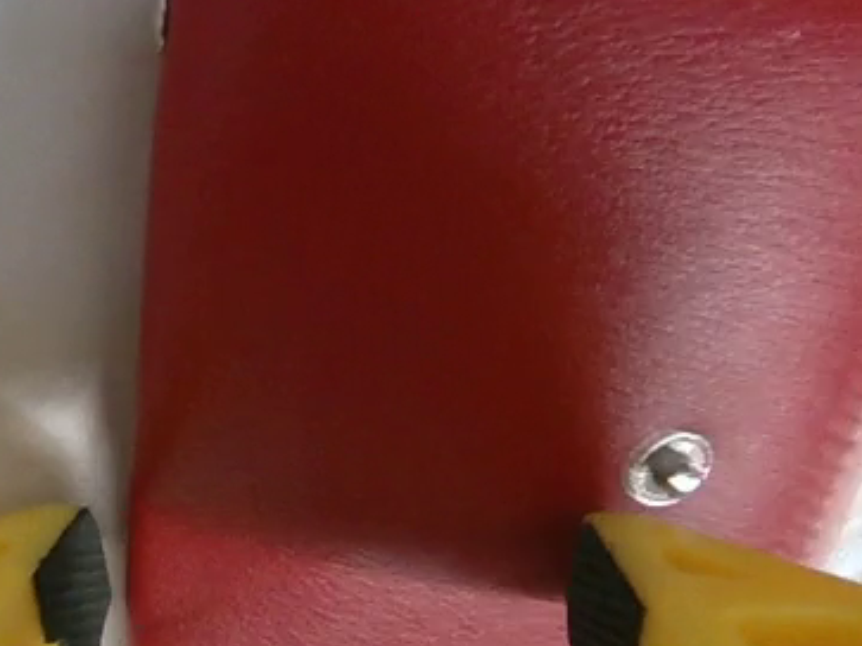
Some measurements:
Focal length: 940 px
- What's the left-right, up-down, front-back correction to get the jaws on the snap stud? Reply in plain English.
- 33 mm right, 9 mm up and 3 mm forward from the fingertips.
